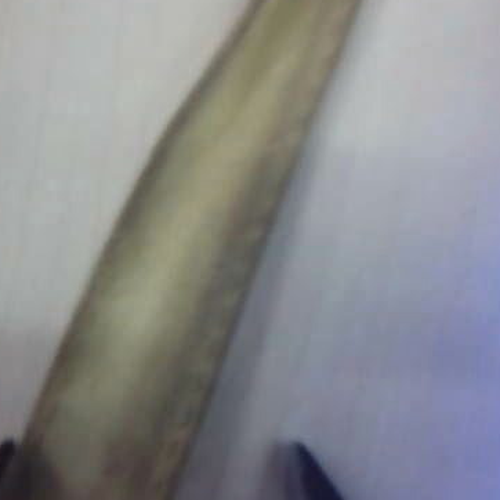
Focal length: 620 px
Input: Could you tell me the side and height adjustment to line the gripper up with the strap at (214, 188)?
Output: Right by 0.4 inches, up by 1.3 inches
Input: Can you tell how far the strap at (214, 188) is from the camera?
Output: Approx. 3.8 inches
